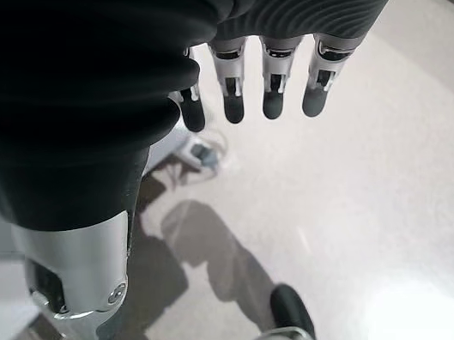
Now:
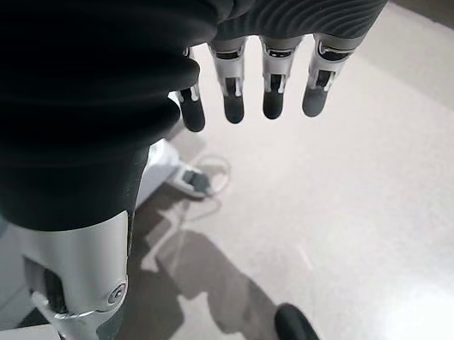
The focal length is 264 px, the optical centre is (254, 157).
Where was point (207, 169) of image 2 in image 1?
[215, 145]
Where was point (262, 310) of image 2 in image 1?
[259, 286]
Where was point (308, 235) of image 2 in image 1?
[311, 221]
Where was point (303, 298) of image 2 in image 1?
[300, 280]
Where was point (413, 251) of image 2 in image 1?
[414, 247]
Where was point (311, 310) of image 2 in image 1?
[307, 292]
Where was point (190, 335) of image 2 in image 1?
[186, 302]
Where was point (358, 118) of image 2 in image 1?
[375, 109]
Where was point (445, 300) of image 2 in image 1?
[440, 297]
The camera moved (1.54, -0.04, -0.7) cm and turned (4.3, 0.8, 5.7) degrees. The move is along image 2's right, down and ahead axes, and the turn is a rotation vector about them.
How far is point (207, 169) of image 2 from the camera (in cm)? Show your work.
Match in image 1: (215, 145)
Lens distortion: small
With the camera's turn undone = (215, 145) rotated by (-4.3, -0.8, -5.7) degrees = (211, 169)
Disparity in x = 211 − 207 = 4 px, too small to triangulate
Depth by eye ≈ 71.2 cm
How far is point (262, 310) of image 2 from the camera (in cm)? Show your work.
Match in image 1: (259, 286)
Lens distortion: small
With the camera's turn undone = (259, 286) rotated by (-4.3, -0.8, -5.7) degrees = (270, 310)
Disparity in x = 270 − 262 = 8 px, too small to triangulate
Depth by eye ≈ 57.5 cm
